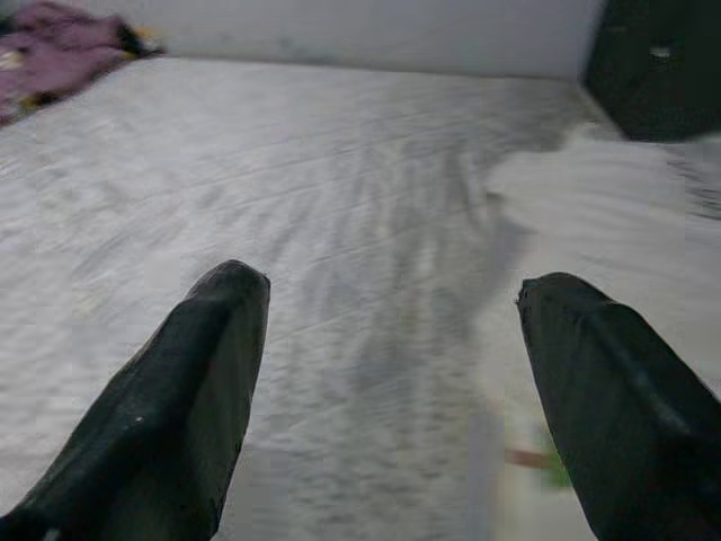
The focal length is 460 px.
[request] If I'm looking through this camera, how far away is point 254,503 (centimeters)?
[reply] 35.1
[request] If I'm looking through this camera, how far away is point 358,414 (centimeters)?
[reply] 41.6
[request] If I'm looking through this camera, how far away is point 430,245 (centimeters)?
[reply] 63.1
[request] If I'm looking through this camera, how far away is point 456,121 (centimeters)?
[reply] 100.1
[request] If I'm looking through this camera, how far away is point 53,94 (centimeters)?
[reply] 108.4
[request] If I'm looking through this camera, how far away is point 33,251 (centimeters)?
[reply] 60.6
